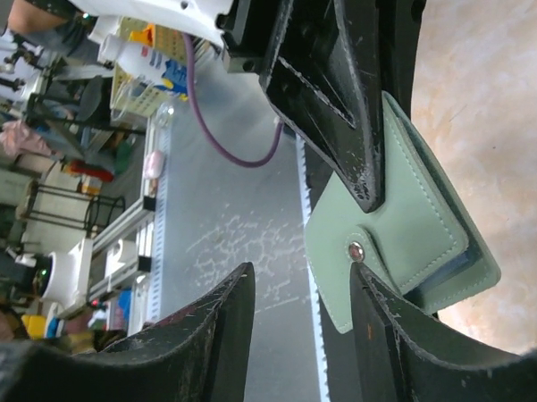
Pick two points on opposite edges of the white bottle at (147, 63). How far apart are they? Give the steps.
True size ≈ 5.7 cm
Edge pixels: (140, 79), (155, 49)
Size in pixels = √((155 − 140)² + (79 − 49)²) = 34 px
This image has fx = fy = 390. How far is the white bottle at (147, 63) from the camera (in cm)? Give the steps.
Distance from the camera = focal length × true size / size in pixels = 390 × 5.7 / 34 = 65.4 cm
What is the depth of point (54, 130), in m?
3.158
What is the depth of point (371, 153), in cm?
15.3
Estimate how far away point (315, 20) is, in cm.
16.4
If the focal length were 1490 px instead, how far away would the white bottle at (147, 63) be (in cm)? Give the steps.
Distance from the camera = focal length × true size / size in pixels = 1490 × 5.7 / 34 = 249.8 cm
